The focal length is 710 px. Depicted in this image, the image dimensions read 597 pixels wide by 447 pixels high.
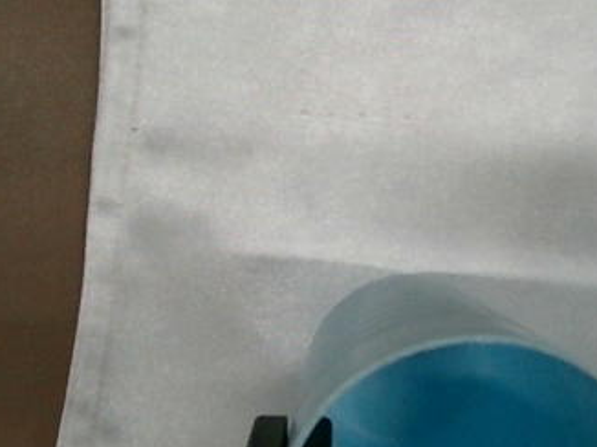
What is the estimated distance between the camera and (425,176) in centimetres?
21.7

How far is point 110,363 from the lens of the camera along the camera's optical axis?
0.741 ft

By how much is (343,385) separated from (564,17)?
14.1 centimetres

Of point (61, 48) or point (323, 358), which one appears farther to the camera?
point (61, 48)

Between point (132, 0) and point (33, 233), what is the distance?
78 mm

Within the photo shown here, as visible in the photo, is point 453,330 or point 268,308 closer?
point 453,330

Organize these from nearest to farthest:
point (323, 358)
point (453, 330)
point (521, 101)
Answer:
1. point (453, 330)
2. point (323, 358)
3. point (521, 101)

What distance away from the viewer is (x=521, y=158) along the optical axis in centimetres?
21.5

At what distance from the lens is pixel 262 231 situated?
0.721 feet

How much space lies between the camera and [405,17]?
211 mm

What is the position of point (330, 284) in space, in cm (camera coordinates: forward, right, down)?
(22.0, 1.0, 1.9)

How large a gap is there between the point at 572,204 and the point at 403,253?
5.5cm

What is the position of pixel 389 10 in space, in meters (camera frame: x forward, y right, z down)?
(0.211, 0.027, -0.064)

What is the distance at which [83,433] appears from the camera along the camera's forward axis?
0.741 feet

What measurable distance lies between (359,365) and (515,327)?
0.057 m

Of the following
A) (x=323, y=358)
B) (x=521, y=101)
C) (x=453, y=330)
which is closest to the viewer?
(x=453, y=330)

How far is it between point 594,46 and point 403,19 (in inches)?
2.32

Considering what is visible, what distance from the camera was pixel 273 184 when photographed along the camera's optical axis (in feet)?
0.716

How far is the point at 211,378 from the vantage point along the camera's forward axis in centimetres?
22.4

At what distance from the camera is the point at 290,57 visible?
21.3 centimetres

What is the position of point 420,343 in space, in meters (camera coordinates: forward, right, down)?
(0.129, 0.022, 0.022)

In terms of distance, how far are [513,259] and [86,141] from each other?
0.450 ft
